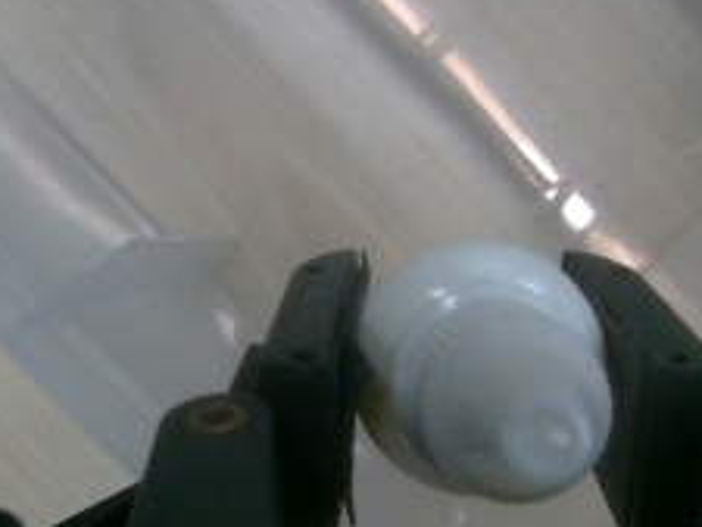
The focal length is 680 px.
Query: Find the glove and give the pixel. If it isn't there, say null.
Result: null
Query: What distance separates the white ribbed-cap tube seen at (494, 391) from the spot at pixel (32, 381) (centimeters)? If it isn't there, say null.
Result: 18.4
